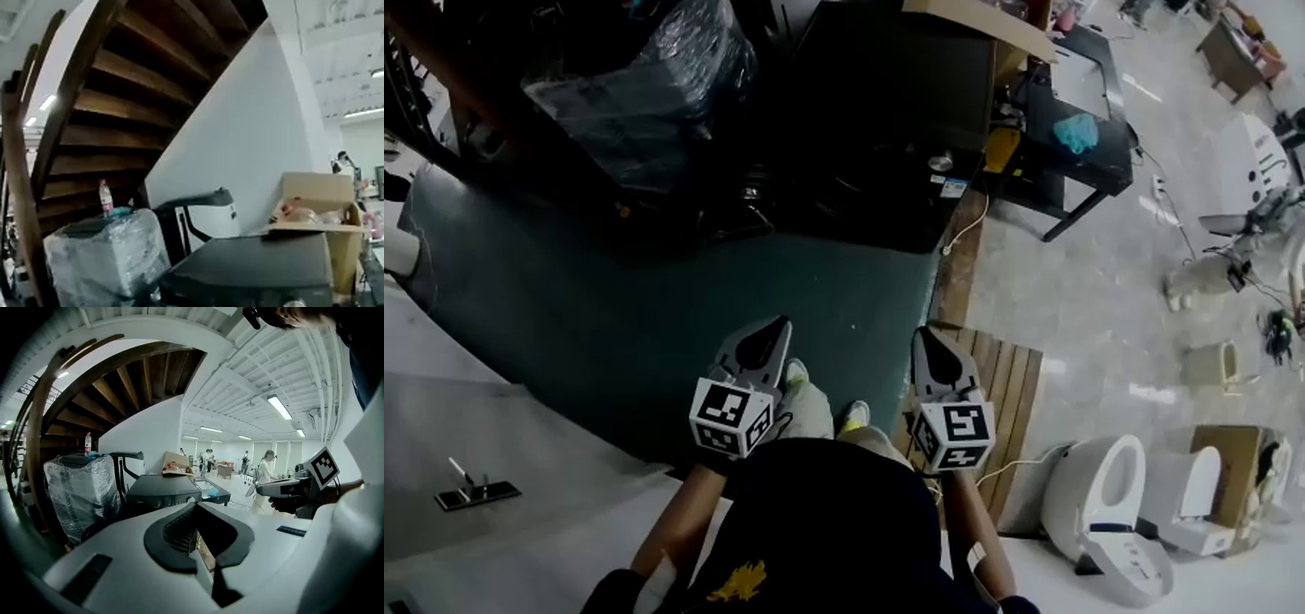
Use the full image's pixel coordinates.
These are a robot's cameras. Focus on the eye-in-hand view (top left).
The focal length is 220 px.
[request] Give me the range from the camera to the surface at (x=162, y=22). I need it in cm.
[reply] Close to 136.7 cm.
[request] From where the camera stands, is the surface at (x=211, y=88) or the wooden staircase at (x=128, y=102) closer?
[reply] It's the wooden staircase at (x=128, y=102).
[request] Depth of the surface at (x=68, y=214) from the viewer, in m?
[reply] That's 1.863 m.
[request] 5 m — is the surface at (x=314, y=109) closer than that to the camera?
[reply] yes
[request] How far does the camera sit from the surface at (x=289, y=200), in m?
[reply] 1.631 m from the camera.
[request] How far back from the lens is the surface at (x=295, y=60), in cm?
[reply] It's about 212.9 cm away.
